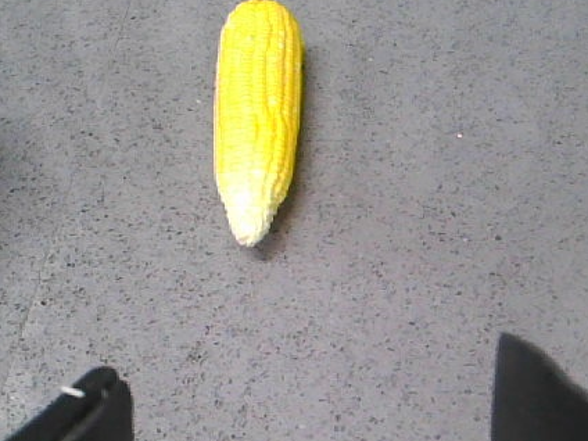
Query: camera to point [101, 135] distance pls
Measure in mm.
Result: 418 mm
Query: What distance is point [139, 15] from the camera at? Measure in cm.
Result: 50.1 cm
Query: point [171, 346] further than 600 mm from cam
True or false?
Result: false
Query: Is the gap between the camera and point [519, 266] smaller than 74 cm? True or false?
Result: true
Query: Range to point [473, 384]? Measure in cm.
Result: 30.6 cm
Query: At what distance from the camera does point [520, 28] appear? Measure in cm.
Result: 48.3 cm
